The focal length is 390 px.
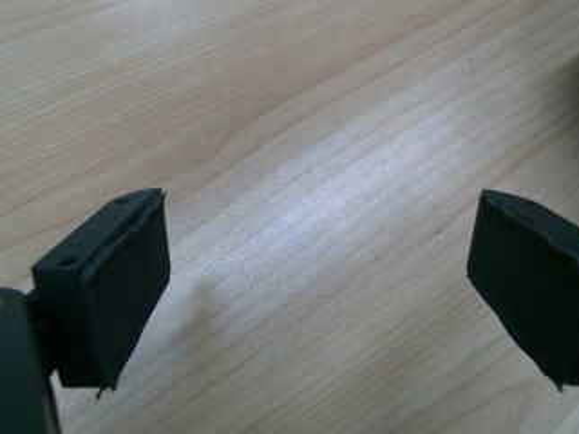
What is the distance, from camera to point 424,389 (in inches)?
4.76

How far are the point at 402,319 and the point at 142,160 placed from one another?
10.8cm

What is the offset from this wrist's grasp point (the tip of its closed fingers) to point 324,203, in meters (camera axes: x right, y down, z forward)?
(0.001, -0.007, 0.031)

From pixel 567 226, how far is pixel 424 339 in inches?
2.46

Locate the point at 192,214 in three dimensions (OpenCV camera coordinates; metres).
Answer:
(-0.034, -0.001, 0.139)

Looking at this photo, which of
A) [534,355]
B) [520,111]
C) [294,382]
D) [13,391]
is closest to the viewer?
[13,391]

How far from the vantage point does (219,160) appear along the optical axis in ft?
0.48

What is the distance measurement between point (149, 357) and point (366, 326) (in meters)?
0.07

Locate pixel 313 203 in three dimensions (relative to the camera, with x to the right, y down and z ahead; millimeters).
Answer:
(9, -5, 143)

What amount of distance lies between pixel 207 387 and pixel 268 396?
1.9 centimetres

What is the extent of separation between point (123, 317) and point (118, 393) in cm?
5.4

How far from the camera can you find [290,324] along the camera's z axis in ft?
0.41

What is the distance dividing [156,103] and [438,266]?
12.3 cm

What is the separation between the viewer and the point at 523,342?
0.08 metres

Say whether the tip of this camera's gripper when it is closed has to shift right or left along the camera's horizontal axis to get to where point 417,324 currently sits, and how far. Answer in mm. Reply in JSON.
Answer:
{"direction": "right", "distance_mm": 30}

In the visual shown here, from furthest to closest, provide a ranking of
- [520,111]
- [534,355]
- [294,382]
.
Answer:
[520,111]
[294,382]
[534,355]

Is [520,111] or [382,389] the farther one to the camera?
[520,111]

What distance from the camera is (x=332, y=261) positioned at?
0.443 ft

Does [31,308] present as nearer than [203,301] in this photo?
Yes

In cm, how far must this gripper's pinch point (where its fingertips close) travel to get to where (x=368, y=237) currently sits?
3.2

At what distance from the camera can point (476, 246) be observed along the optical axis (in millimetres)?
99

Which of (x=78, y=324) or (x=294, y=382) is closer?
(x=78, y=324)

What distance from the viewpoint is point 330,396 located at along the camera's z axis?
11.9 cm

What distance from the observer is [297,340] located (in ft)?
0.41

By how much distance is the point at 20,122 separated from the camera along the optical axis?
0.15 meters

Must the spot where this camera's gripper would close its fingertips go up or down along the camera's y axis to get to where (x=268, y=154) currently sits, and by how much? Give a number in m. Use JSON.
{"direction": "up", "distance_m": 0.026}

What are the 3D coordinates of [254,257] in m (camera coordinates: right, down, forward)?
(-0.012, 0.014, 0.134)
